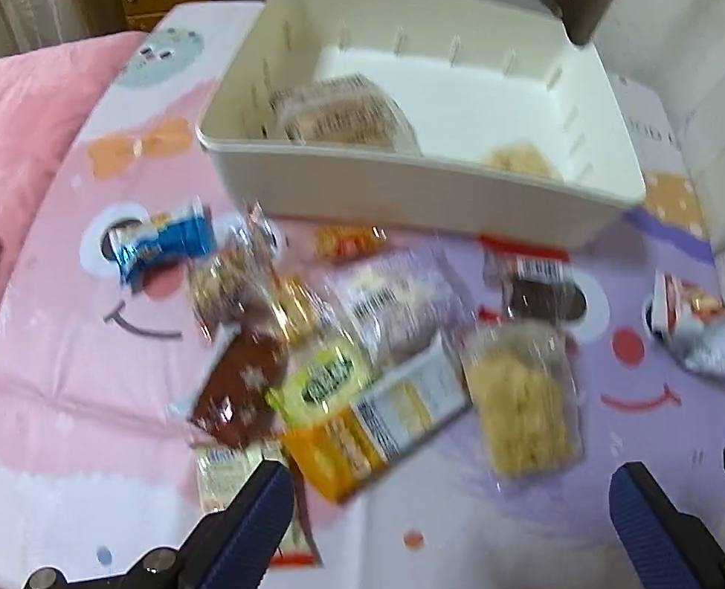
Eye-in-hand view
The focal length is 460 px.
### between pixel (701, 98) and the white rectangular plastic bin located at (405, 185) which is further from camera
pixel (701, 98)

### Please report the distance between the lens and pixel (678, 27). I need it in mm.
approximately 427 mm

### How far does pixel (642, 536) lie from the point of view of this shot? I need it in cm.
approximately 7.3 cm

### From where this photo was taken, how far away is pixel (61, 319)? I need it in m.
approximately 0.308 m

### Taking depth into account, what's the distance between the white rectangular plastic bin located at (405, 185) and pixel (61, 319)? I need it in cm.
approximately 28.2 cm

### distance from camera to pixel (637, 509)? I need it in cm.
approximately 7.7 cm

